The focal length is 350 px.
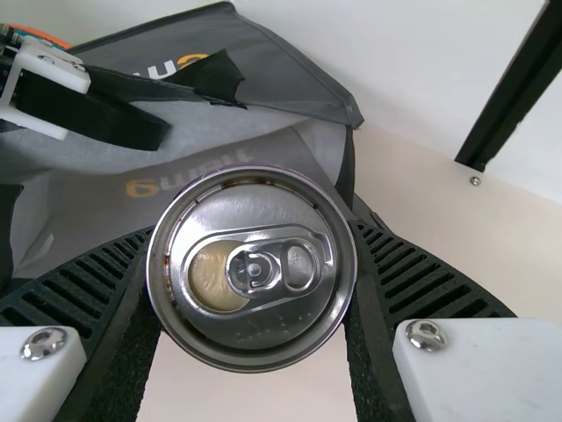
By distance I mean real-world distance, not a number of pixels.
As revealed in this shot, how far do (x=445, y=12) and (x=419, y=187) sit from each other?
8.16 inches

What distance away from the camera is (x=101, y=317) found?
76 millimetres

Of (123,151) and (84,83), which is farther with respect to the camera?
(123,151)

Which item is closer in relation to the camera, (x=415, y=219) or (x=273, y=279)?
(x=273, y=279)

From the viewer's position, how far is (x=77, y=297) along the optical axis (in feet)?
0.261

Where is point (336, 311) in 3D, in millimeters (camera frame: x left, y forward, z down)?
(-15, 91, 27)

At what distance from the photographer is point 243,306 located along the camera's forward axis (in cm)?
9.0

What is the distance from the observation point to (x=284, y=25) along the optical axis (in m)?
0.470

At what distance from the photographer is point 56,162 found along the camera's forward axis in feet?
0.783

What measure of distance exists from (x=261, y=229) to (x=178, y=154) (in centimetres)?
19.8

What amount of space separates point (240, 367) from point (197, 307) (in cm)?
1.9

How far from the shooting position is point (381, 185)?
1.531 feet

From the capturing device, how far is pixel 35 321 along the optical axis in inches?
2.80

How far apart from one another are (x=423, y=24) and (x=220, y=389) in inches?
17.29

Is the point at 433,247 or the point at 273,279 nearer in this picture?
the point at 273,279

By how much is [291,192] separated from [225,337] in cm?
4.2

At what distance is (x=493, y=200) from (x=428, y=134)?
0.119 meters

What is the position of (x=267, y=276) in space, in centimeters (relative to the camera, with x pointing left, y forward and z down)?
(0.4, 9.0, 1.7)

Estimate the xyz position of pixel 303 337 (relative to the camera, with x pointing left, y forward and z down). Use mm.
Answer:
(-6, 90, 33)

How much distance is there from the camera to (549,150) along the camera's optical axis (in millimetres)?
389

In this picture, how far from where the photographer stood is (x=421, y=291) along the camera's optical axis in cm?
8.3

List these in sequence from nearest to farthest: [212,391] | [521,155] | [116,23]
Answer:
[212,391], [521,155], [116,23]

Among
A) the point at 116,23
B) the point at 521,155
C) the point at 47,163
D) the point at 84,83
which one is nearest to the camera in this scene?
the point at 84,83
